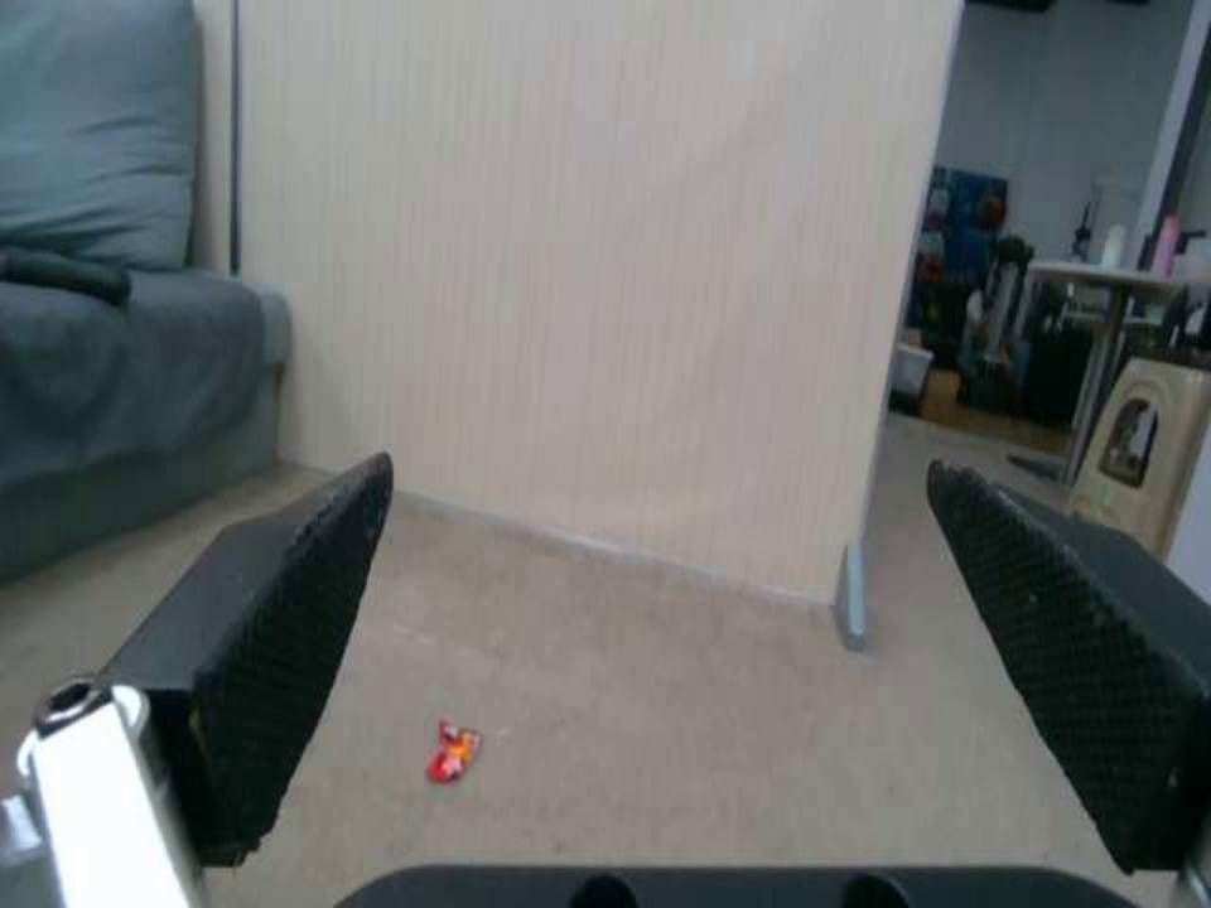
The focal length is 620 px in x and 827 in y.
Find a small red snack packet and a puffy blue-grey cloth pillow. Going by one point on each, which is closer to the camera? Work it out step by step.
Small red snack packet: pixel (456, 742), depth ~ 74.8 cm
Puffy blue-grey cloth pillow: pixel (99, 73), depth ~ 112.8 cm
Compare the depths: 74.8 < 112.8
Closer: small red snack packet
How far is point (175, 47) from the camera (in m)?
1.192
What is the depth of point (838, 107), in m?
1.103
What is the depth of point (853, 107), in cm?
110.0
